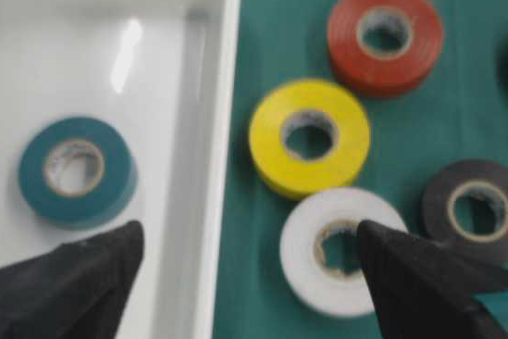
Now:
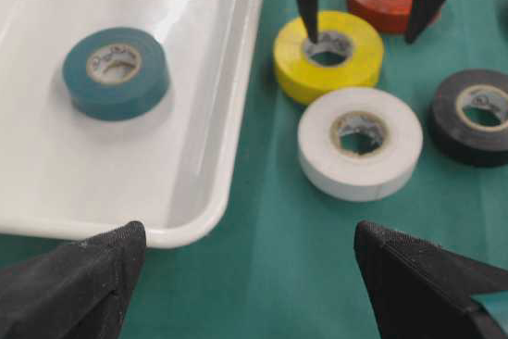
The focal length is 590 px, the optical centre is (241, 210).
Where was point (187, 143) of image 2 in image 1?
[163, 251]
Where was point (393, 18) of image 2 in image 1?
[380, 91]
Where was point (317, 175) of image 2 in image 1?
[302, 299]
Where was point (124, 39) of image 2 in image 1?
[84, 135]
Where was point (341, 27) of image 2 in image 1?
[324, 105]
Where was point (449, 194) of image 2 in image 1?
hidden
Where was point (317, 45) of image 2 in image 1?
[298, 124]
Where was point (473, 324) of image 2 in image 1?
on the gripper
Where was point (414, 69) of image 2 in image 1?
[403, 147]
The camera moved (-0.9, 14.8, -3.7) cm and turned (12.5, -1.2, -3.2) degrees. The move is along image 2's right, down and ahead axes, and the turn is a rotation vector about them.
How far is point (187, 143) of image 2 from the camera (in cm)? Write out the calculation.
In image 1: (163, 251)
Lens distortion: small
Without the rotation = (163, 251) rotated by (-12.5, 1.2, 3.2) degrees = (167, 380)
Parallax in y = 380 - 143 = 237 px
Pixels from centre = 380 - 210 = 170 px
Depth = (focal length * move down - pixels from centre * move ahead) / parallax = (590 * 14.8 - 170 * (-3.7)) / 237 = (8732 - (-629)) / 237 = 9361 / 237 = 39.5 cm
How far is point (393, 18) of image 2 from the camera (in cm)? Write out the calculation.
In image 1: (380, 91)
Lens distortion: small
Without the rotation = (380, 91) rotated by (-12.5, 1.2, 3.2) degrees = (393, 229)
Parallax in y = 229 - 18 = 211 px
Pixels from centre = 229 - 210 = 19 px
Depth = (focal length * move down - pixels from centre * move ahead) / parallax = (590 * 14.8 - 19 * (-3.7)) / 211 = (8732 - (-70.3)) / 211 = 8802.3 / 211 = 41.7 cm
